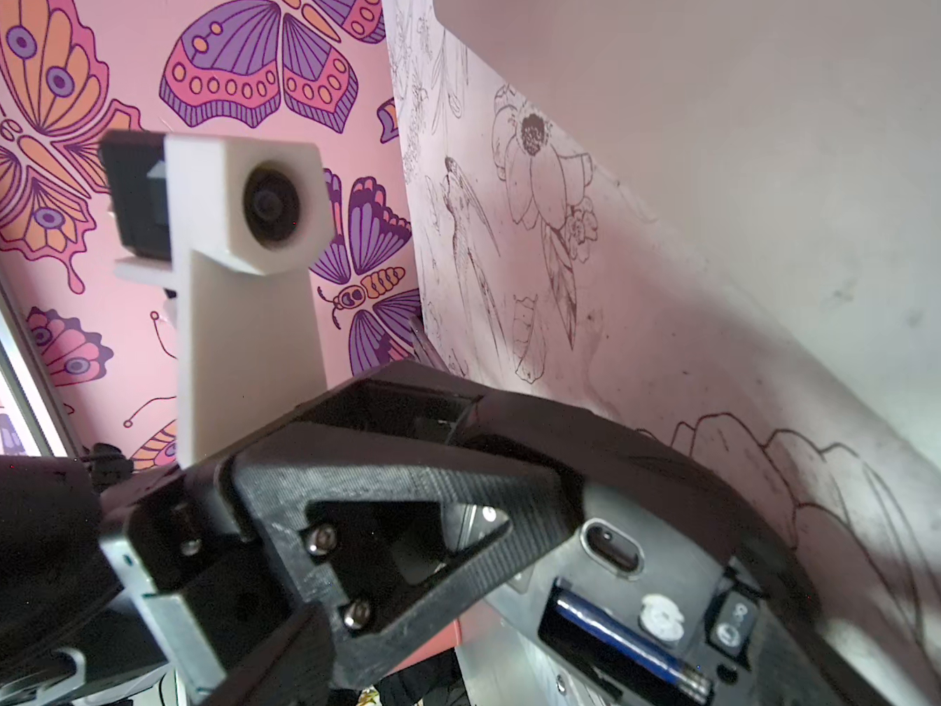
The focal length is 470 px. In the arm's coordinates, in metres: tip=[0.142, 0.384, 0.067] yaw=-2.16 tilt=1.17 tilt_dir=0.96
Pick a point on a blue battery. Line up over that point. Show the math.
Blue battery: at (575, 608)
Going straight down, the gripper lands at: (646, 587)
Gap right in the picture ≈ -0.011 m
Gap up in the picture ≈ -0.013 m
Picture right, in the arm's axes = (cos(yaw), sin(yaw)) = (cos(-2.16), sin(-2.16)) = (-0.556, -0.831)
Picture up, in the arm's axes = (-sin(yaw), cos(yaw)) = (0.831, -0.556)
Move = gap right × picture right + gap up × picture up = -0.011 × (-0.556, -0.831) + (-0.013) × (0.831, -0.556) = (-0.005, 0.016) m
Target = tip + move = (0.142, 0.384) + (-0.005, 0.016) = (0.137, 0.400) m
Length of the move = √((-0.005)² + 0.016²) = 0.017 m
Lined up before moving (within 0.02 m)? 0.017 < 0.02, so yes
